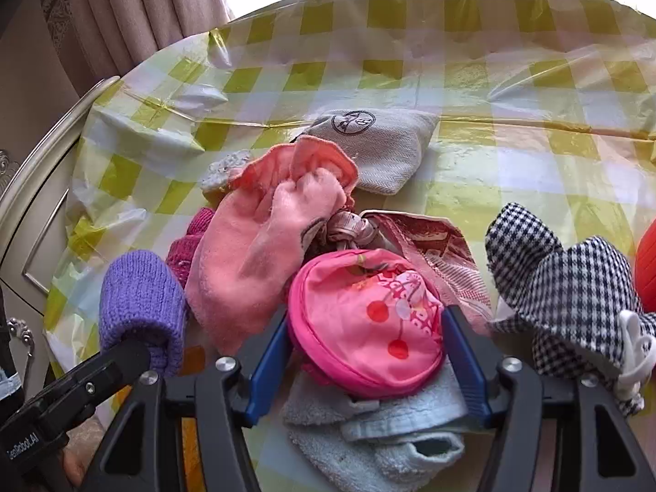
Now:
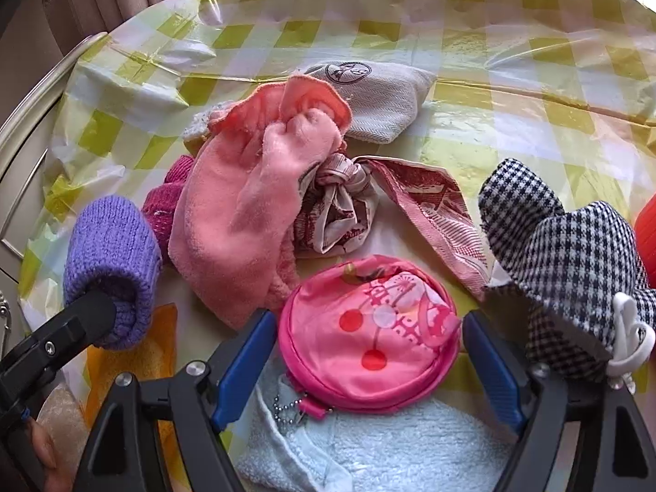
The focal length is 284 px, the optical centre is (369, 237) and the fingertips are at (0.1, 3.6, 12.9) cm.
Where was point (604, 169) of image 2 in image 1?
[607, 195]
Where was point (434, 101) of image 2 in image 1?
[439, 142]
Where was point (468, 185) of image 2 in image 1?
[473, 226]
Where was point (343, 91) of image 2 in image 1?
[349, 144]
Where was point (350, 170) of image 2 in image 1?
[358, 227]
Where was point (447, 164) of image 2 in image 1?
[452, 209]
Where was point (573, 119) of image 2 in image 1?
[576, 145]
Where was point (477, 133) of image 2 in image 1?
[481, 172]
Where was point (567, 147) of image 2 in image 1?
[570, 176]
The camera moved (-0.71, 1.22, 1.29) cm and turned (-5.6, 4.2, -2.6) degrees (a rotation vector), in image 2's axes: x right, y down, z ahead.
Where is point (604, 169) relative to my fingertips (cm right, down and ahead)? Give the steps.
Match in image 1: (607, 195)
Lens distortion: too large to triangulate
Estimated depth ≈ 17.0 cm
Right of the camera ≈ 19.5 cm
Down from the camera ≈ -5.6 cm
Offset = (right, down, depth) − fingertips = (19.5, -5.6, 17.0) − (0.1, 3.6, 12.9) = (19.4, -9.2, 4.1) cm
Between the fingers? no
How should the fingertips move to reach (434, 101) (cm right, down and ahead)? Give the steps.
Match in image 1: (439, 142)
Lens distortion: too large to triangulate
Estimated depth ≈ 23.1 cm
Right of the camera ≈ 5.8 cm
Down from the camera ≈ -12.3 cm
Offset = (right, down, depth) − fingertips = (5.8, -12.3, 23.1) − (0.1, 3.6, 12.9) = (5.7, -15.9, 10.2) cm
Between the fingers? no
